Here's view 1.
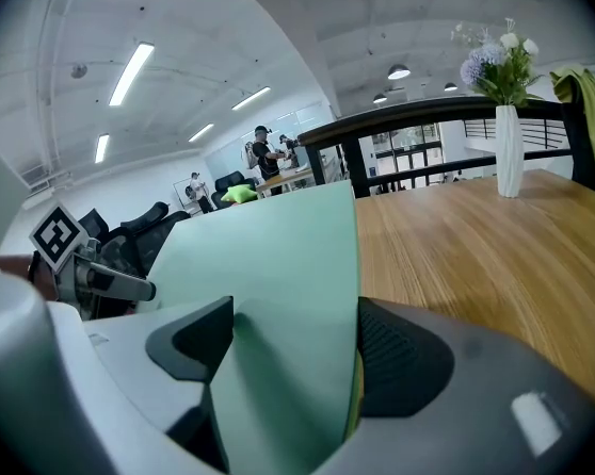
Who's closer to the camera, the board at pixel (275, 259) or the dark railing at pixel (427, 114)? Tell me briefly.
The board, by the look of it.

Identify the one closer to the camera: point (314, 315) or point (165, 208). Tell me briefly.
Point (314, 315), by the look of it.

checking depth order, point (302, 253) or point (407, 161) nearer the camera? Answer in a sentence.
Point (302, 253) is in front.

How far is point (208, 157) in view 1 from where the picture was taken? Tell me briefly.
Estimated at 219.0 inches.

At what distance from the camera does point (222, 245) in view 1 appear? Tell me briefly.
5.2 inches or so.

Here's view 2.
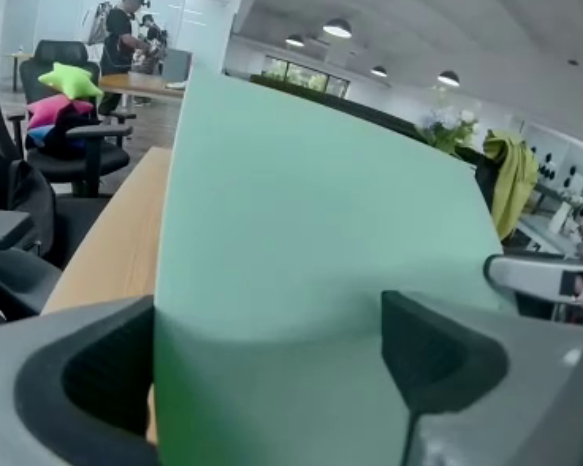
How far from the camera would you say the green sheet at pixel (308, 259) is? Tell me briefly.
Maybe 4.2 inches.

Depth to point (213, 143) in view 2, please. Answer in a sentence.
It's roughly 3.8 inches from the lens.

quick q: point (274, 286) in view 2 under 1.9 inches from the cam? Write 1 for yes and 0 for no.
0

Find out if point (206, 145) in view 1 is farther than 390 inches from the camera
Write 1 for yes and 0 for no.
0

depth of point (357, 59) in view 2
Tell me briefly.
242.8 inches.

